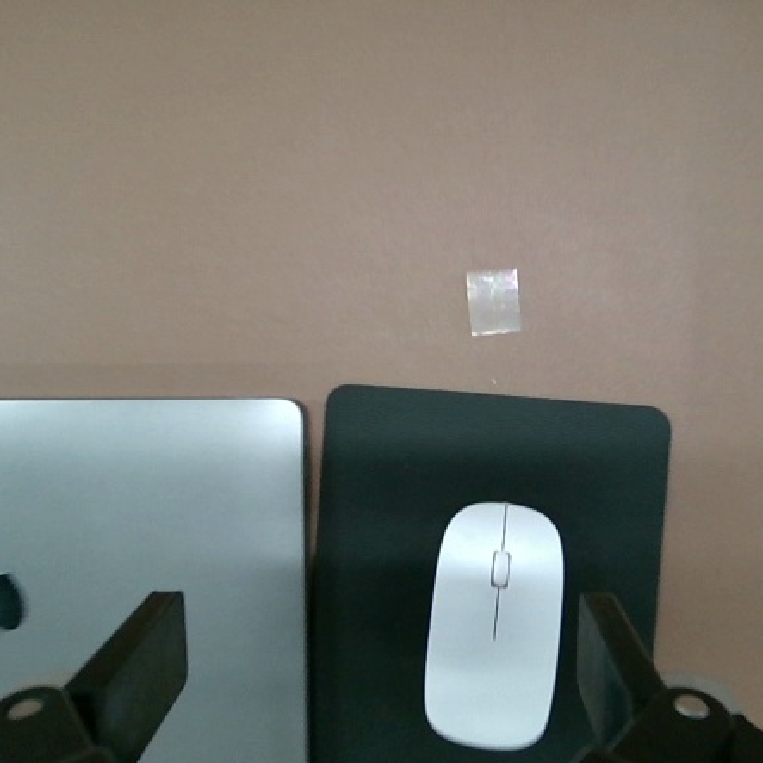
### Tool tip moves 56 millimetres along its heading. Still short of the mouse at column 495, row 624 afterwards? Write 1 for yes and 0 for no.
1

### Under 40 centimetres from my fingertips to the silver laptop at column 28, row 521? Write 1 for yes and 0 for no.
1

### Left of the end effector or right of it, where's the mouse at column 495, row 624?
right

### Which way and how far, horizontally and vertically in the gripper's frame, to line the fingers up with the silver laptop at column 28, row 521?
left by 183 millimetres / down by 31 millimetres

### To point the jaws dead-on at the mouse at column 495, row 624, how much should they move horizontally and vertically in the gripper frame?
right by 42 millimetres / down by 74 millimetres

